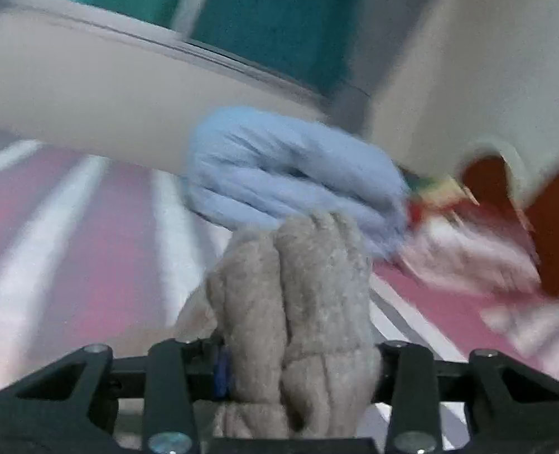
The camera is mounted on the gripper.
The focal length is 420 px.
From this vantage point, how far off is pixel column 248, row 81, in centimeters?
164.9 centimeters
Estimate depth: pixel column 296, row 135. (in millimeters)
848 millimeters
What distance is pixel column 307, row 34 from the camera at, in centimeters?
172.6 centimeters
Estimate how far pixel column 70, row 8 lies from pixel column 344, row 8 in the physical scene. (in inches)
47.7 inches
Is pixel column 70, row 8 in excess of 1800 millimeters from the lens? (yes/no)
No
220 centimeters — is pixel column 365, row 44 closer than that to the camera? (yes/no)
Yes
